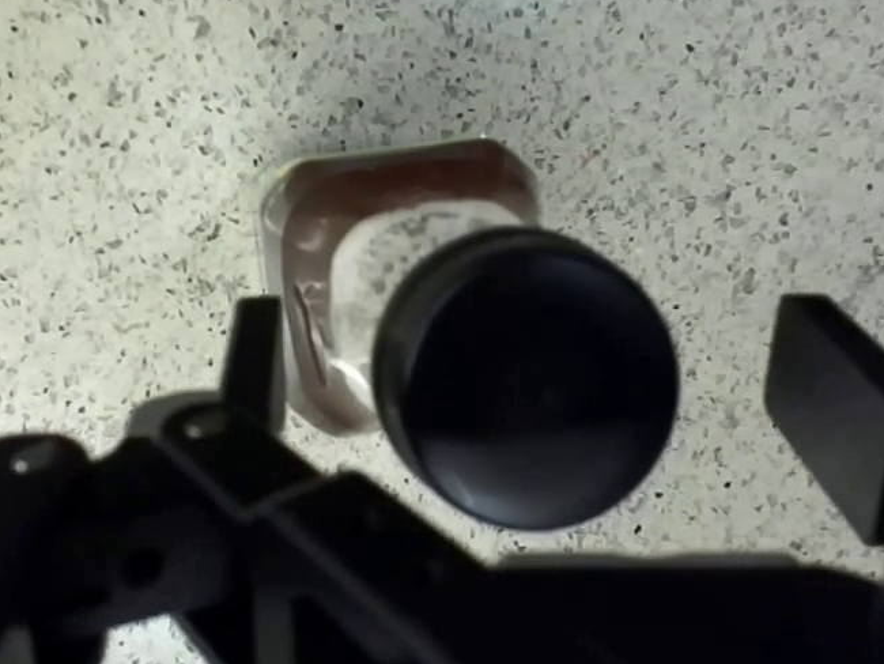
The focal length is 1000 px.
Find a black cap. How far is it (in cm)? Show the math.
Location: (524, 363)
Edges: (431, 487), (616, 268)
Span in the image = √((616 - 431)² + (487 - 268)²) = 287 px
Real span ≈ 4.4 cm
Depth = focal length × real span / span in the image = 1000 × 4.4 / 287 = 15.3 cm
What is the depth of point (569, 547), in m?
0.369
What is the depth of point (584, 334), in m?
0.150
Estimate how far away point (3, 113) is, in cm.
33.2
